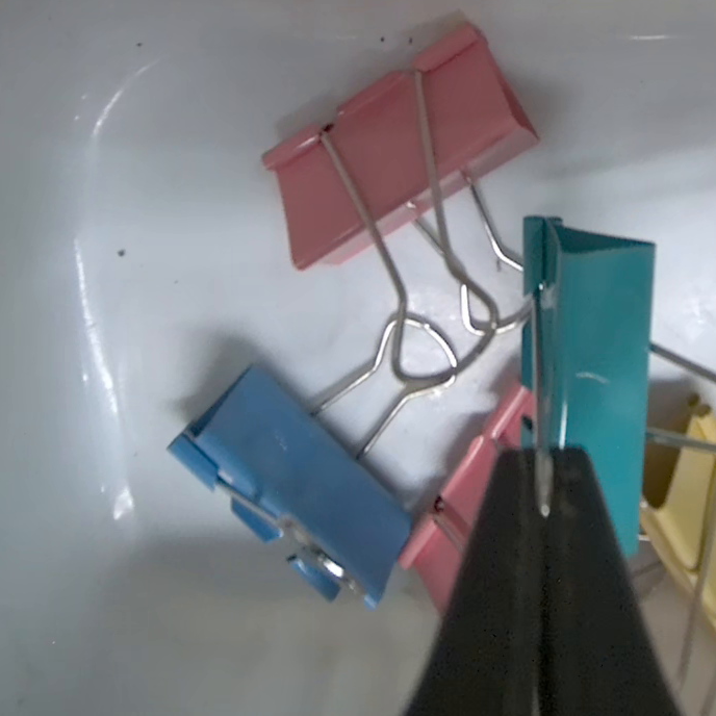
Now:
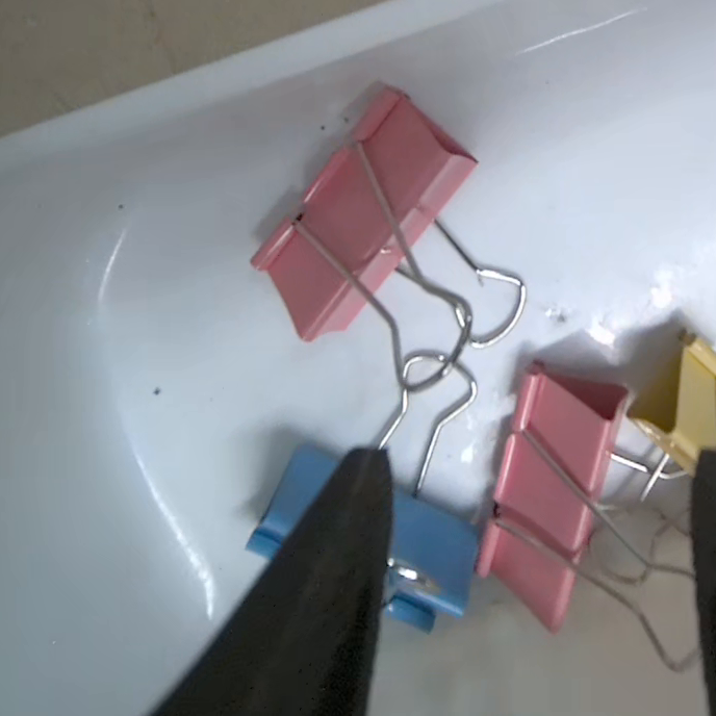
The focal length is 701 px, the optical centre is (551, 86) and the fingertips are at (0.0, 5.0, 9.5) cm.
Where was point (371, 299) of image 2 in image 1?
[379, 243]
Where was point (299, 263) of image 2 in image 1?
[313, 178]
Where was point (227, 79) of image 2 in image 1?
out of view
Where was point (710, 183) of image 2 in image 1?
out of view
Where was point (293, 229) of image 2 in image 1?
[318, 139]
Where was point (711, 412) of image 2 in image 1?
[702, 494]
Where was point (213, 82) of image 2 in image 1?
out of view
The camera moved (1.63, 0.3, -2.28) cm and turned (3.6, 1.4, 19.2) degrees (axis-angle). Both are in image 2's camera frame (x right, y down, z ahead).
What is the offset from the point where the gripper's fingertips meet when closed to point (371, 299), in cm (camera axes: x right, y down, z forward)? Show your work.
In image 1: (379, 243)
Lens distortion: small
Without the rotation = (379, 243) rotated by (-3.6, -1.4, -19.2) degrees = (428, 342)
Disparity in x = 428 - 371 = 57 px
Pixels from centre = 428 - 551 = -123 px
Depth = (focal length * move right - pixels from centre * move ahead) / disparity = (701 * 1.63 - (-123) * (-2.28)) / 57 = (1142.63 - 280.44) / 57 = 862.19 / 57 = 15.1 cm
Right of the camera ≈ -3.9 cm
Down from the camera ≈ 4.3 cm
From the fingertips = (right, down, depth) - fingertips = (-3.9, 4.3, 15.1) - (0.0, 5.0, 9.5) = (-3.9, -0.7, 5.6) cm
Is that point where the fingertips would close? no
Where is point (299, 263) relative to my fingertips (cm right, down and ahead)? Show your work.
In image 1: (313, 178)
Lens distortion: small
Without the rotation = (313, 178) rotated by (-3.6, -1.4, -19.2) degrees = (343, 301)
Disparity in x = 343 - 299 = 44 px
Pixels from centre = 343 - 551 = -208 px
Depth = (focal length * move right - pixels from centre * move ahead) / disparity = (701 * 1.63 - (-208) * (-2.28)) / 44 = (1142.63 - 474.24) / 44 = 668.39 / 44 = 15.2 cm
Right of the camera ≈ -5.4 cm
Down from the camera ≈ 3.6 cm
From the fingertips = (right, down, depth) - fingertips = (-5.4, 3.6, 15.2) - (0.0, 5.0, 9.5) = (-5.4, -1.4, 5.7) cm
Is that point where the fingertips would close? no
